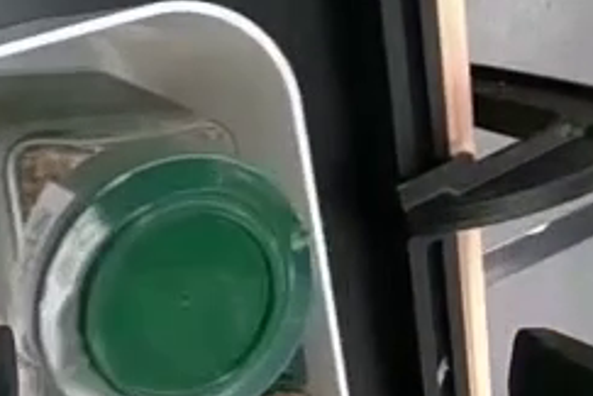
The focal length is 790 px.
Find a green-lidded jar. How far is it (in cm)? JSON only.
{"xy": [162, 272], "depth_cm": 11.4}
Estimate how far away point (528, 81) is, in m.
0.298
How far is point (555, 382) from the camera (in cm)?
9.8
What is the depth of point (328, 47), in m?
0.242
